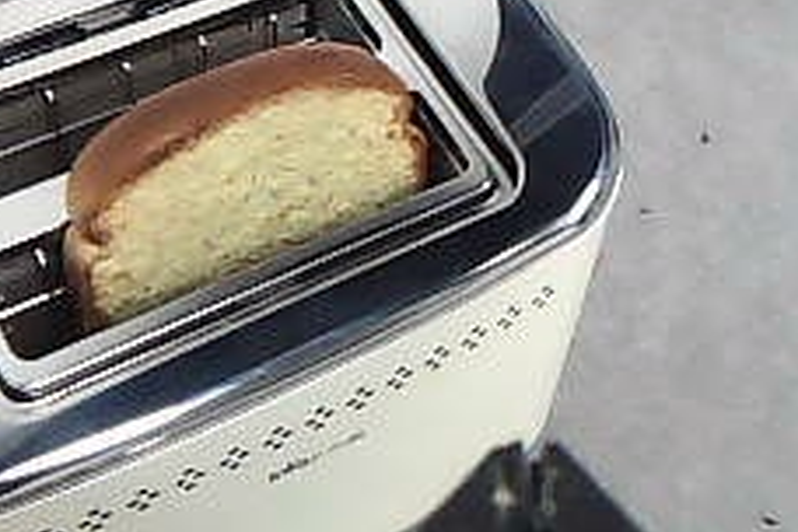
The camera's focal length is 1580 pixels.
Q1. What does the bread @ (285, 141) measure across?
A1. 5.4cm.

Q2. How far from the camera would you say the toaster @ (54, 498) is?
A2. 40.3cm.

